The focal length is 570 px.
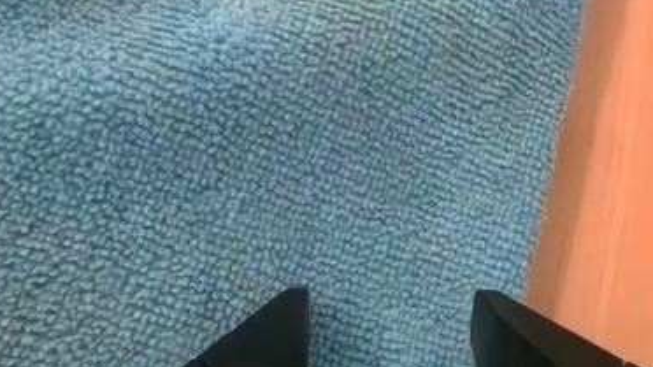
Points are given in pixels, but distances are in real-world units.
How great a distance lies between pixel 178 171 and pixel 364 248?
0.129 feet

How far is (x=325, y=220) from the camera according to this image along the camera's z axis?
0.374 ft

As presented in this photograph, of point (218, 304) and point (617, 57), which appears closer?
point (218, 304)

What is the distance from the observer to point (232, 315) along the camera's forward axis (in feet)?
0.347

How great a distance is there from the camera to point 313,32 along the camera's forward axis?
12.0cm

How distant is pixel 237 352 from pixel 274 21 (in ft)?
0.231

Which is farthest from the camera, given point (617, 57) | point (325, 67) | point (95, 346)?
point (617, 57)

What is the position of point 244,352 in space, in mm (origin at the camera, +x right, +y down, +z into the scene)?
(-11, 23, 75)

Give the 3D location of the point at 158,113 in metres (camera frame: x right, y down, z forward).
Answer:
(-0.031, -0.013, 0.109)

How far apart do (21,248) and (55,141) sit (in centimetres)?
2.0

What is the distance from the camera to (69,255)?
101 millimetres

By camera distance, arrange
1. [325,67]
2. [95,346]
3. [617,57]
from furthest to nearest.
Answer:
1. [617,57]
2. [325,67]
3. [95,346]

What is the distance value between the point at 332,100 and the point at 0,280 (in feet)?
0.227

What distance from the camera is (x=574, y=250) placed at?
134 millimetres

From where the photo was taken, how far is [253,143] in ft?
0.371

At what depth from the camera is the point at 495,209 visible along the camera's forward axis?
4.92 inches

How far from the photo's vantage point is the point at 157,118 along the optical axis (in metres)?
0.109

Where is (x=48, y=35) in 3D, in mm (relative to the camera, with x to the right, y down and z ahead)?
(-51, -27, 108)

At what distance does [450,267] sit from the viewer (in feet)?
0.390

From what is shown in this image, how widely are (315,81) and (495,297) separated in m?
0.056

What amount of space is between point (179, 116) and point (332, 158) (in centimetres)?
3.1

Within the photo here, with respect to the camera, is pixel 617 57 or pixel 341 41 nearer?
pixel 341 41
